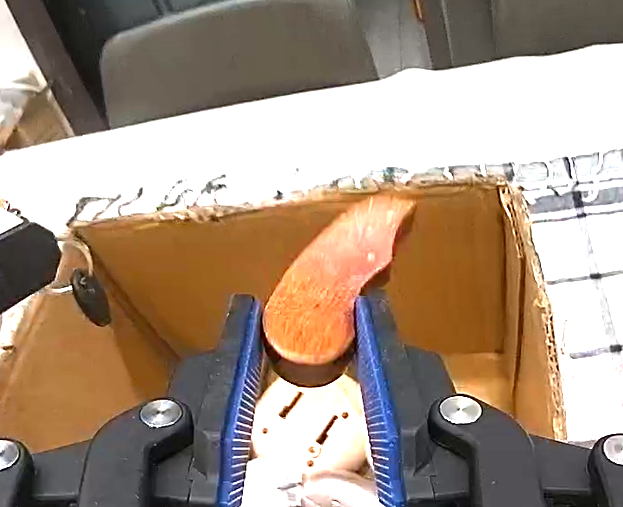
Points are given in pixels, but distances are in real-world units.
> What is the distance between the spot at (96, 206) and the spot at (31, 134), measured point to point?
about 124.4 cm
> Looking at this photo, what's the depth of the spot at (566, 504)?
about 7.2 cm
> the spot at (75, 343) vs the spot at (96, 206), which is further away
the spot at (96, 206)
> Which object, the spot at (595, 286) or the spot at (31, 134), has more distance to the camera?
the spot at (31, 134)
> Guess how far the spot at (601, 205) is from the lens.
about 37.5 cm
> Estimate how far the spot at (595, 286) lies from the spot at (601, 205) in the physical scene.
about 8.0 cm
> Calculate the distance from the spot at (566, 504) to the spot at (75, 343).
about 25.9 cm
